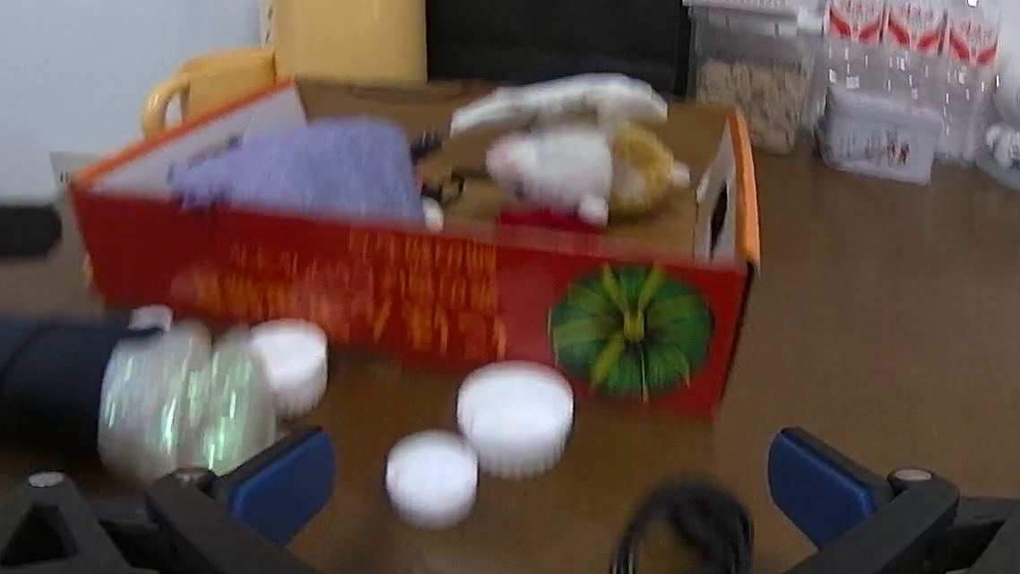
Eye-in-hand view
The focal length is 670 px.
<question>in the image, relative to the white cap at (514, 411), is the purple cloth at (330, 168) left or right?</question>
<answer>Left.</answer>
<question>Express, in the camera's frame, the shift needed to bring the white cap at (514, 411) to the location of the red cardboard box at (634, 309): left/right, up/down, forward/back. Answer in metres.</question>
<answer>Right 0.041 m; up 0.036 m; forward 0.000 m.</answer>
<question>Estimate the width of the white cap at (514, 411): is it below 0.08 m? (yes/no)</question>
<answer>Yes.</answer>
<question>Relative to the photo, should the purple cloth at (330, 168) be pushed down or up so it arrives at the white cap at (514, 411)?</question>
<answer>Down.</answer>
